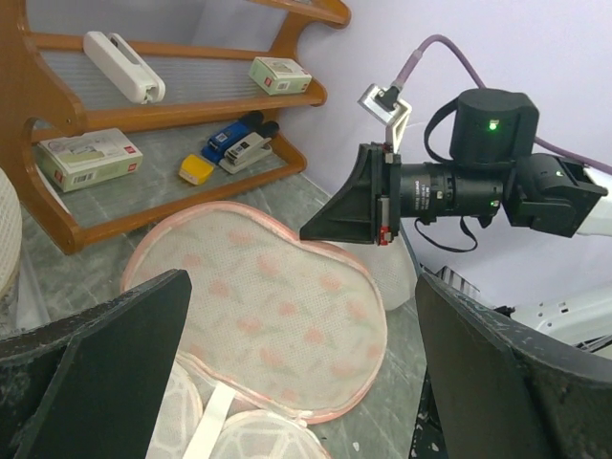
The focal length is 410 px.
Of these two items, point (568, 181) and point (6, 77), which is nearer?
point (568, 181)

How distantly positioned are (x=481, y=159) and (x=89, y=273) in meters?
0.435

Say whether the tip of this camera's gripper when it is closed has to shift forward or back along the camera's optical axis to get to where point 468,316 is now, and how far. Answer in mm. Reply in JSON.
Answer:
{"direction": "back", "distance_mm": 50}

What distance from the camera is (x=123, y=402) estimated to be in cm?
10.1

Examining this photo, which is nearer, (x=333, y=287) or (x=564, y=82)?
(x=333, y=287)

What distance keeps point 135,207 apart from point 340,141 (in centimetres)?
42.7

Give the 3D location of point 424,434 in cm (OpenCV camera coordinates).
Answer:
(16.1, 27.9, 55.1)

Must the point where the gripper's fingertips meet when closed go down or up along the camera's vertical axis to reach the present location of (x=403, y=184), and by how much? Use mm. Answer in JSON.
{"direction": "up", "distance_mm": 63}

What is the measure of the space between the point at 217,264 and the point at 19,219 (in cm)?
18.9

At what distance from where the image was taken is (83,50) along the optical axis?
474 millimetres

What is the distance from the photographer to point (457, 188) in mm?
401

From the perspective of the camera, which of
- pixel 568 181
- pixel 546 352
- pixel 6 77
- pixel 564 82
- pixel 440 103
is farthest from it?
pixel 440 103

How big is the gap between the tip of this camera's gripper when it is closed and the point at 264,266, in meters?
0.316

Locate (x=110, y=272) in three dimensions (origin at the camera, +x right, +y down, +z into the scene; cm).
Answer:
(-22.7, 4.9, 48.4)

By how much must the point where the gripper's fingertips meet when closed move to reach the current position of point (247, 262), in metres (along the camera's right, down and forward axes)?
(-0.064, 0.018, 0.313)

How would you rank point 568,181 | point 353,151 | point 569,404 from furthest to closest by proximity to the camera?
point 353,151
point 568,181
point 569,404

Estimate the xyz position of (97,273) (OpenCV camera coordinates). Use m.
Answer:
(-0.238, 0.051, 0.475)

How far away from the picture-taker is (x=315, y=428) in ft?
1.564

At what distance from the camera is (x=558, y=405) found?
0.196 ft

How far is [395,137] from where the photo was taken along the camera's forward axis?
1.324ft

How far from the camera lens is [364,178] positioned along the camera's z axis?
0.414m

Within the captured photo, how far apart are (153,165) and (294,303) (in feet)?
1.091

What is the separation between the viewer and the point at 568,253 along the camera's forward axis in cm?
76.5

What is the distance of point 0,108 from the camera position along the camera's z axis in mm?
443

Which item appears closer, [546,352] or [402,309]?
[546,352]

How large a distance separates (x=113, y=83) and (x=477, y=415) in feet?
1.592

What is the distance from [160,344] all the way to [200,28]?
0.855 meters
